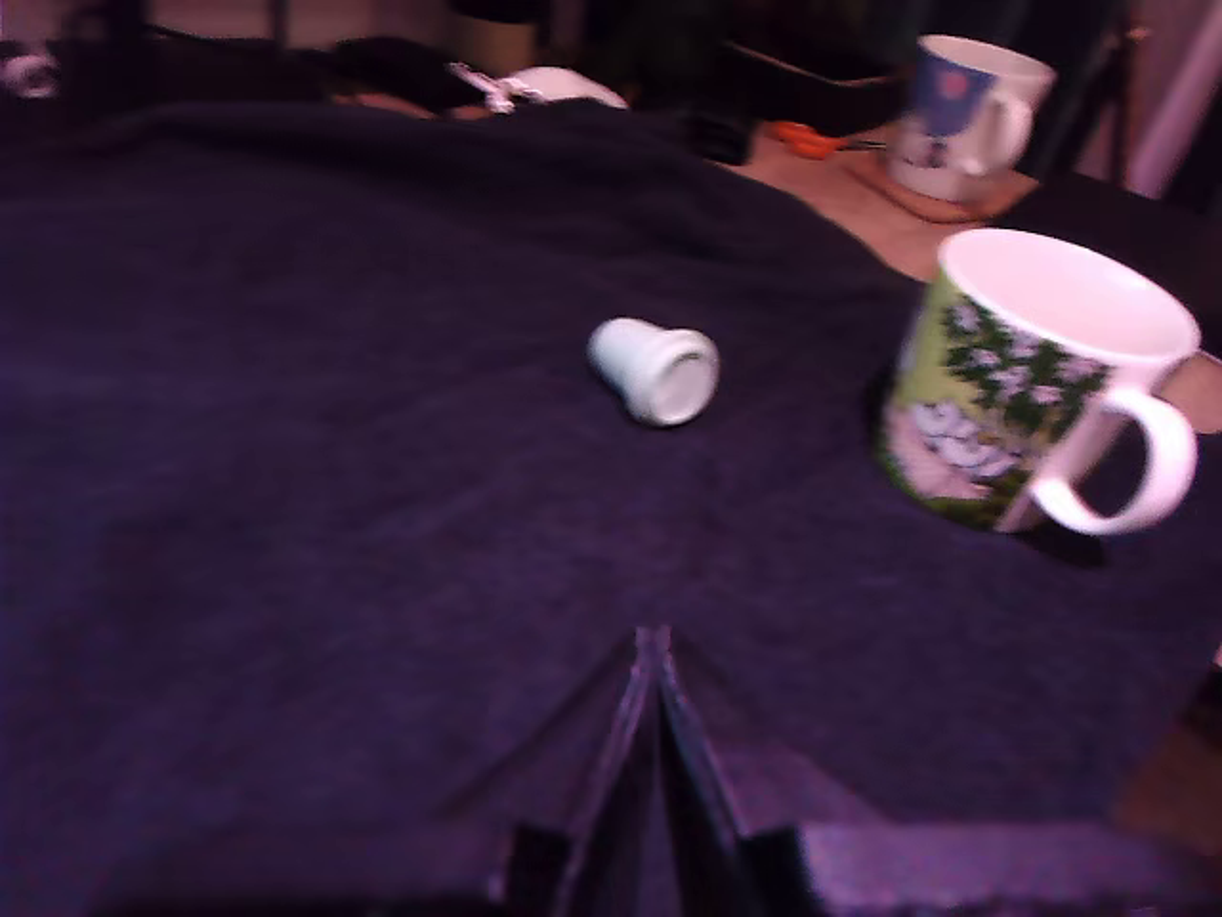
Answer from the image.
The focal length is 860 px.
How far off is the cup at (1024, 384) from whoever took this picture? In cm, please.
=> 26.7
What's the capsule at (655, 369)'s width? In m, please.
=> 0.047
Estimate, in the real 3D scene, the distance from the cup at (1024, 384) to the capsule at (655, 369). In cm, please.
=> 11.7
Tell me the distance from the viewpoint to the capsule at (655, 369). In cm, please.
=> 30.0
